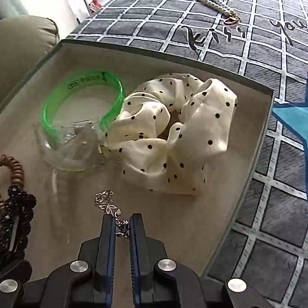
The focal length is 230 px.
Question: Work out how far the dotted scrunchie located at (174,130) is from the checked cloth located at (293,245).
Answer: 0.112m

Question: What's the depth to the dotted scrunchie located at (174,130)?
Answer: 0.121m

Question: distance from the surface at (267,292) to the surface at (184,174)?
Answer: 0.096m

Question: Of the two, the surface at (173,95) and the surface at (184,174), which one is farther back?
Answer: the surface at (173,95)

